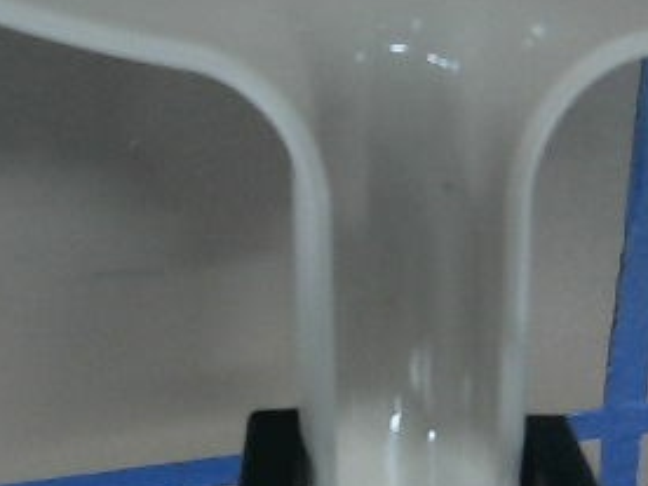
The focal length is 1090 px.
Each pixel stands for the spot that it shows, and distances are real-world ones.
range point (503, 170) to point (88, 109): 91 millimetres
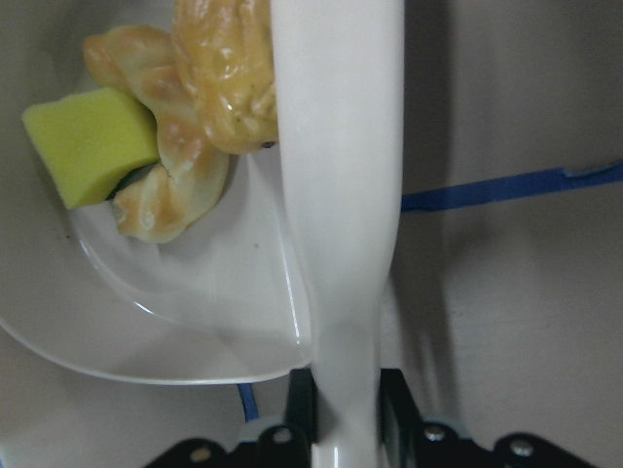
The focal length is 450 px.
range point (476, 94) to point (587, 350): 124 millimetres
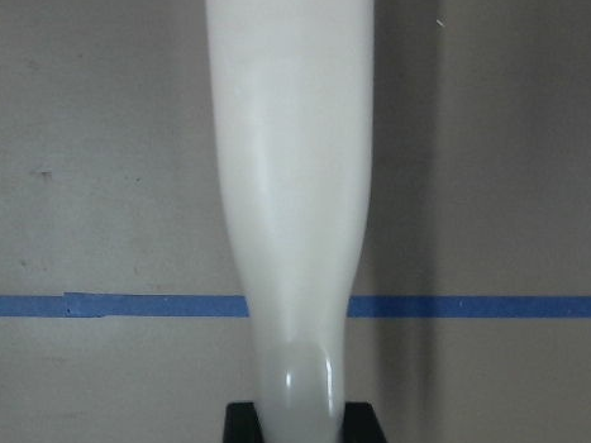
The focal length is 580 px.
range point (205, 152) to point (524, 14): 139 millimetres
